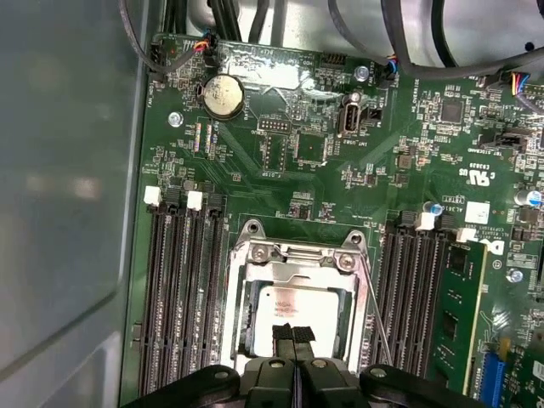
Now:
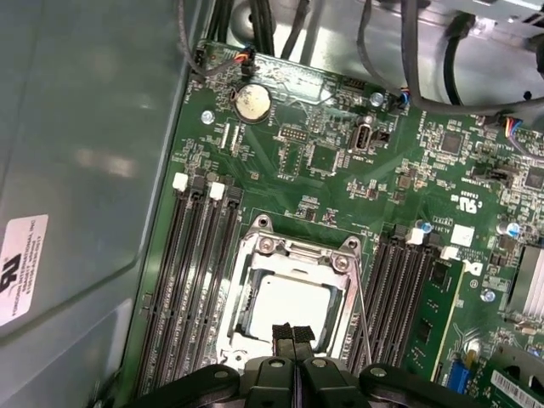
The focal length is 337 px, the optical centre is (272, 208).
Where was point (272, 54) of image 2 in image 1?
[238, 40]
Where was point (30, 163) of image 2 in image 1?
out of view
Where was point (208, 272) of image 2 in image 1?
[199, 291]
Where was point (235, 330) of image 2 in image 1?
[238, 351]
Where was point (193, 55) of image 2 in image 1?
[148, 52]
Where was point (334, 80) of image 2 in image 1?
[311, 58]
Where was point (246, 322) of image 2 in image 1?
[249, 341]
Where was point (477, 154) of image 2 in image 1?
[482, 119]
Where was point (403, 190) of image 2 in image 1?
[404, 171]
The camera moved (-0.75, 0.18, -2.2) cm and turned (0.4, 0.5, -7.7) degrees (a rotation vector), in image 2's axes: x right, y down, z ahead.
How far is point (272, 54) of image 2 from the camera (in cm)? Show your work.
In image 1: (238, 40)
Lens distortion: small
With the camera's turn undone = (238, 40) rotated by (-0.4, -0.5, 7.7) degrees = (258, 40)
Parallax in x = 258 - 272 = -14 px
Pixels from centre = 258 - 272 = -14 px
Depth = (focal length * move right - pixels from centre * move ahead) / parallax = (337 * (-0.75) - (-14) * (-2.2)) / (-14) = (-252.75 - 30.8) / (-14) = -283.55 / (-14) = 20.3 cm
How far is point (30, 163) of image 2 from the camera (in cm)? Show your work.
In image 1: out of view, so can't triangulate
Depth by eye: about 8.5 cm
